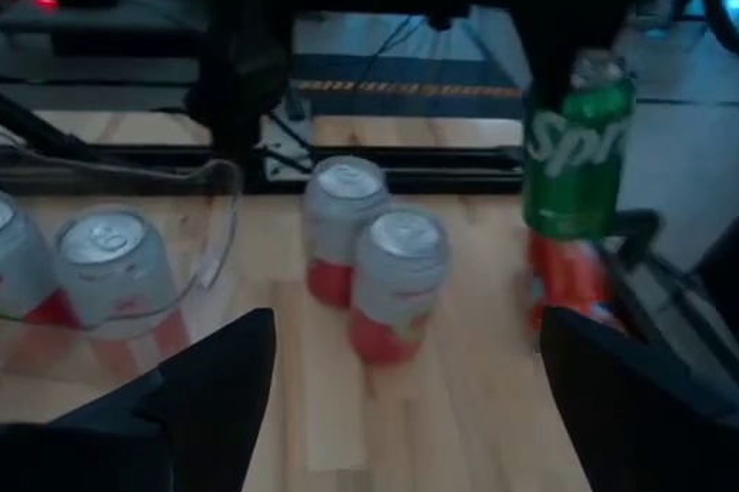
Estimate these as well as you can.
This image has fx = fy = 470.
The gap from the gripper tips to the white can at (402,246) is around 20cm.
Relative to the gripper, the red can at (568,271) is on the right.
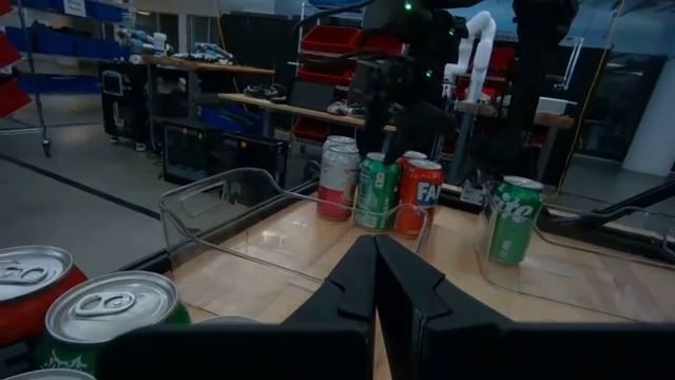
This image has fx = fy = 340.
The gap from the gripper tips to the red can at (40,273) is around 19cm.
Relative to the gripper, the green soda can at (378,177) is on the right.
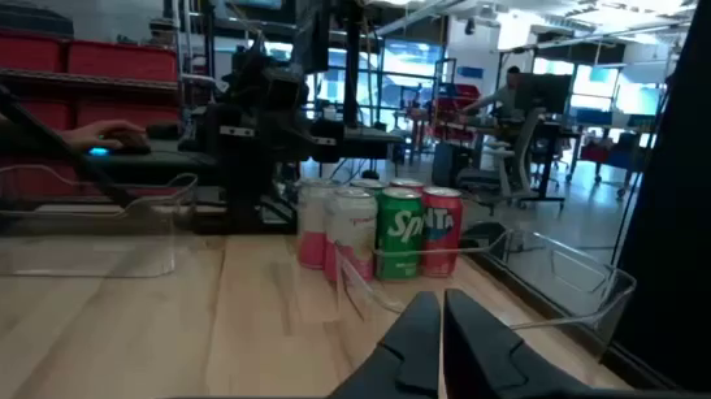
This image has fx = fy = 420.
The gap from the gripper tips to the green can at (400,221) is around 44cm.
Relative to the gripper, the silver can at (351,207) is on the left.
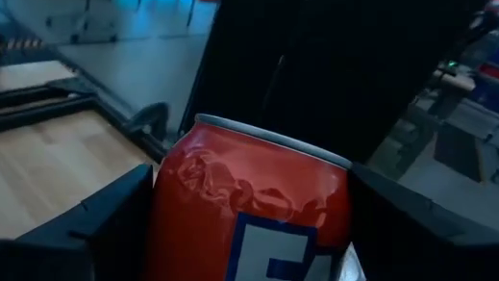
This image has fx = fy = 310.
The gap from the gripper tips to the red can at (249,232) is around 4cm.
